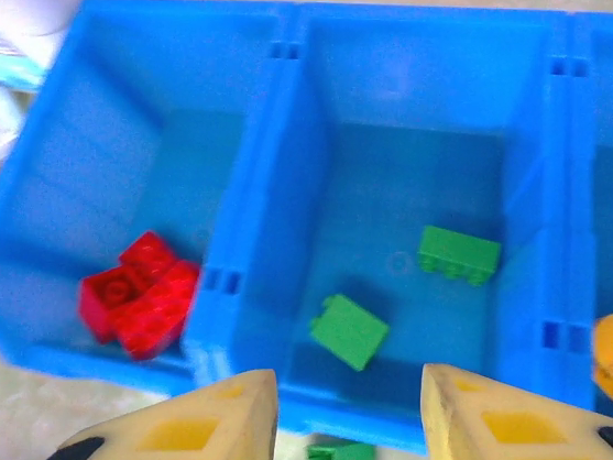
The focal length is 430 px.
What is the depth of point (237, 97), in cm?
34.3
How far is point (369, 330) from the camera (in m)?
0.26
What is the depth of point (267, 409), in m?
0.08
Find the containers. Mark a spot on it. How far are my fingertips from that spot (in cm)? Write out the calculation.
Where the fingertips would meet: pixel (349, 387), depth ≈ 9.3 cm
Containers: pixel (426, 21), depth ≈ 24.0 cm
Ahead = object depth − fingertip depth = 24.0 − 9.3 = 14.7 cm
Right of the fingertips ≈ 4.6 cm
Down from the fingertips ≈ -14.8 cm
Distance = √(ahead² + right² + down²) = √(14.7² + 4.6² + (-14.8)²) = 21.4 cm
